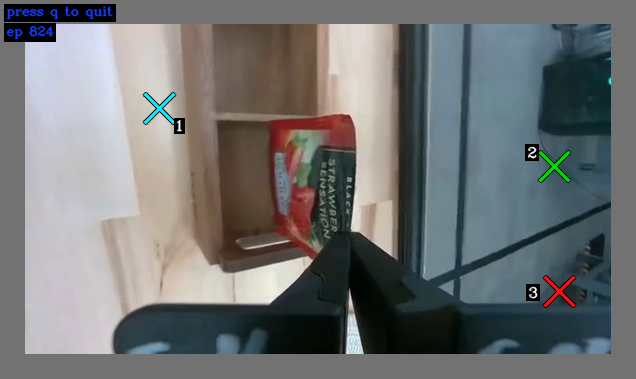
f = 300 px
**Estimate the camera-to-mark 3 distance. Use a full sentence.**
The camera sees mark 3 at a depth of 276 centimeters.

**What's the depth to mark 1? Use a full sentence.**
The camera sees mark 1 at a depth of 19 centimeters.

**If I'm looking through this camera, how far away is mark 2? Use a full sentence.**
From the viewpoint of this photo, mark 2 is 233 centimeters away.

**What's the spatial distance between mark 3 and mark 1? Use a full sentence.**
The vector from mark 3 to mark 1 has a length of 363 centimeters.

